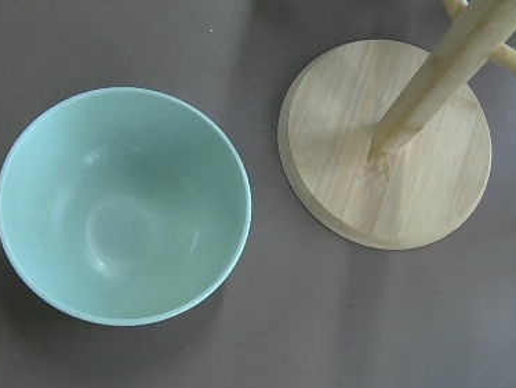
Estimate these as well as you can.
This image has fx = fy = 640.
The physical width of the pale green bowl comes out to 13 cm.
The range from the camera to the pale green bowl is 39 cm.
